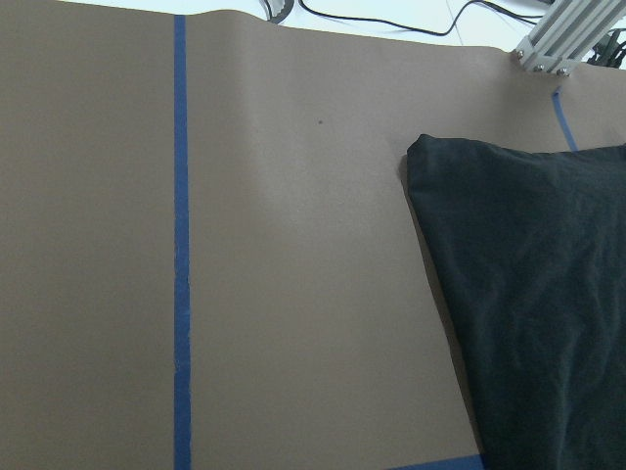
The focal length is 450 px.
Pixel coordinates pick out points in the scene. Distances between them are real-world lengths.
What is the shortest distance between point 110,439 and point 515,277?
323 millimetres

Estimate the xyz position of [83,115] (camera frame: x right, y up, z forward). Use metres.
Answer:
(-0.178, 0.095, 0.352)

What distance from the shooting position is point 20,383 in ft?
0.871

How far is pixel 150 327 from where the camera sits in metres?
0.297

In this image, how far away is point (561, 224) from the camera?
1.380 ft

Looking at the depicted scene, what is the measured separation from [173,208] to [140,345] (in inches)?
4.02

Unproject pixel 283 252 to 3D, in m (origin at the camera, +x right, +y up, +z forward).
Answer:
(-0.023, -0.011, 0.344)

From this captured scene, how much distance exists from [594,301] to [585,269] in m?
0.029

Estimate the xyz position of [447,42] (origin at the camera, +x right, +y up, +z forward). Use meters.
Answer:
(0.199, 0.290, 0.675)

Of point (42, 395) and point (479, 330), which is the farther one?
point (479, 330)

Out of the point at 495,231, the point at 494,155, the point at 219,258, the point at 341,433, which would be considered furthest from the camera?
the point at 494,155

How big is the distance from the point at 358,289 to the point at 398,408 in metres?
0.088

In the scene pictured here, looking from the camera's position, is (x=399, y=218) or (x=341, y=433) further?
(x=399, y=218)

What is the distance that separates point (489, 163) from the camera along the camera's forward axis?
0.430 m

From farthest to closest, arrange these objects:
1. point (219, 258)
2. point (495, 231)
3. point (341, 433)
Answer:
point (495, 231), point (219, 258), point (341, 433)

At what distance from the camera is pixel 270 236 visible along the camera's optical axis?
347mm

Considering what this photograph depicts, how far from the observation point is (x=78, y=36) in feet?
1.256

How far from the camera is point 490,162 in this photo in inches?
16.93

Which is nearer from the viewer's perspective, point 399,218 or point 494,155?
point 399,218

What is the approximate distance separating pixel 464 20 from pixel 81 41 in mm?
570

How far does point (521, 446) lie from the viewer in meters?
0.320

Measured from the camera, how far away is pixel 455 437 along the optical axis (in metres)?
0.315

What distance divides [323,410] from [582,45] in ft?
1.524
